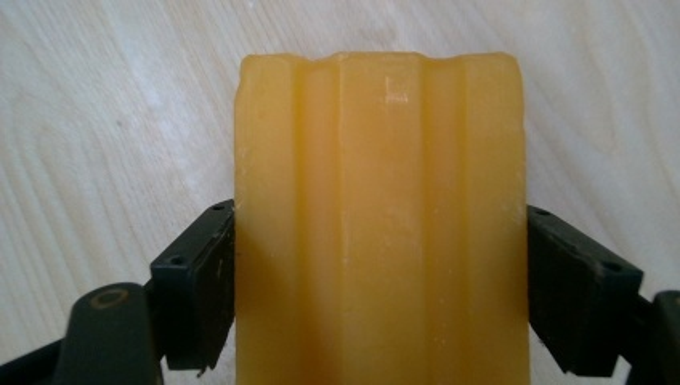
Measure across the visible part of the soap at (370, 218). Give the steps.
Real size: about 6.5 cm
Edges: (236, 218), (525, 218)
Size in pixels = 525 - 236 = 289 px
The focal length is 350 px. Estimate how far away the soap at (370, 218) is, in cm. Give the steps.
Depth = focal length * real size / size in pixels = 350 * 6.5 / 289 = 7.9 cm
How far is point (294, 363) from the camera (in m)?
0.079
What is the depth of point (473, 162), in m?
0.077
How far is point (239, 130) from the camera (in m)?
0.079
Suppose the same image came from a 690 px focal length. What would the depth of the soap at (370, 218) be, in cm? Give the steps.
Depth = focal length * real size / size in pixels = 690 * 6.5 / 289 = 15.5 cm
